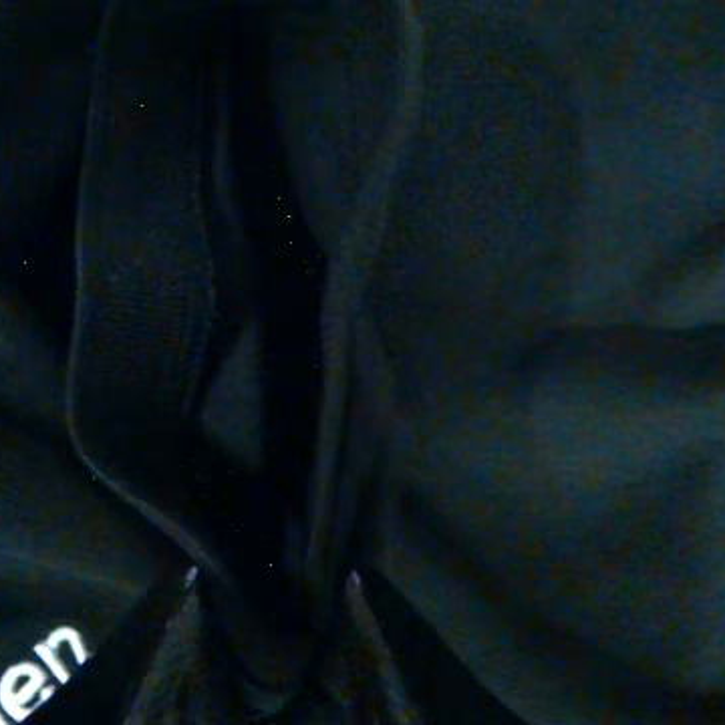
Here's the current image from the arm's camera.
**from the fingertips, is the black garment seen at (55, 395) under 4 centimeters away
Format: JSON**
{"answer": false}

